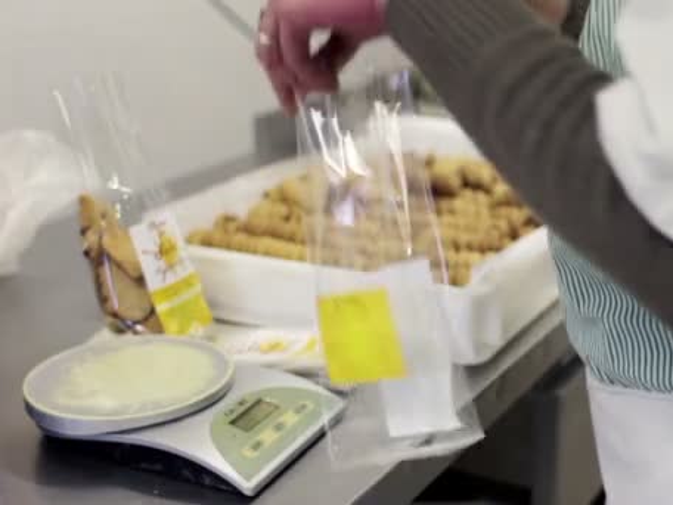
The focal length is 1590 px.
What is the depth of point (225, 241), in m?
1.480
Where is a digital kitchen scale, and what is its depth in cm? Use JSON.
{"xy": [180, 405], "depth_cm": 121.4}
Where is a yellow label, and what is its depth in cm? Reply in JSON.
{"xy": [360, 337], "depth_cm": 126.6}
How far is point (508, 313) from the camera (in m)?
1.374
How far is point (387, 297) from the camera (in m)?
1.285
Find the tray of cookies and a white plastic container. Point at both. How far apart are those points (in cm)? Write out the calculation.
Tray of cookies: pixel (470, 232), depth ≈ 149.8 cm
White plastic container: pixel (295, 281), depth ≈ 140.4 cm
Offset in the image plane ≈ 16.1 cm
Depth offset = 149.8 − 140.4 = 9.4 cm
Straight-line distance = √(offset in the image plane² + depth offset²) = √(16.1² + 9.4²) = 18.6 cm
